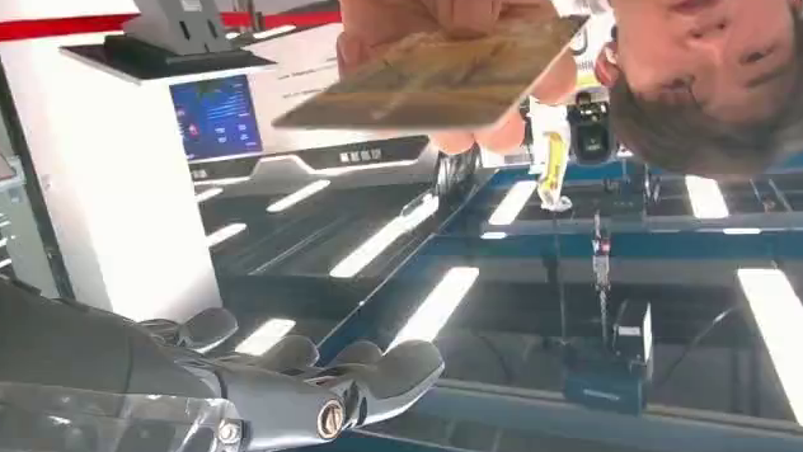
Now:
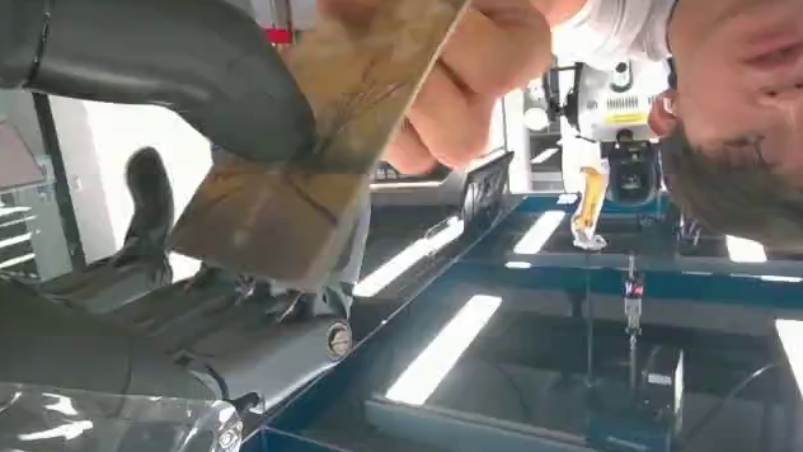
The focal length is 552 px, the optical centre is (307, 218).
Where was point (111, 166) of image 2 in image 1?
[82, 163]
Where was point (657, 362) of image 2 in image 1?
[626, 315]
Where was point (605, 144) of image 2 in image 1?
[565, 107]
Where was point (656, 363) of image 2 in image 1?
[625, 316]
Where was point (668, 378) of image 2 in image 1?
[637, 329]
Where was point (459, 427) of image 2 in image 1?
[443, 394]
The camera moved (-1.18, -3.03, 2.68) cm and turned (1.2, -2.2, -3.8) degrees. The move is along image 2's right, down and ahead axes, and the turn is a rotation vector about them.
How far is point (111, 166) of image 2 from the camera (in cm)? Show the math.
In image 1: (82, 163)
Lens distortion: small
With the camera's turn undone = (82, 163) rotated by (-1.2, 2.2, 3.8) degrees = (110, 162)
Disparity in y = 162 - 166 = -4 px, too small to triangulate
Depth by eye ≈ 298.2 cm
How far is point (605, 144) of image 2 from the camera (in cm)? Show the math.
In image 1: (565, 107)
Lens distortion: small
With the camera's turn undone = (565, 107) rotated by (-1.2, 2.2, 3.8) degrees = (597, 135)
Disparity in y = 135 - 144 = -9 px, too small to triangulate
Depth by eye ≈ 177.3 cm
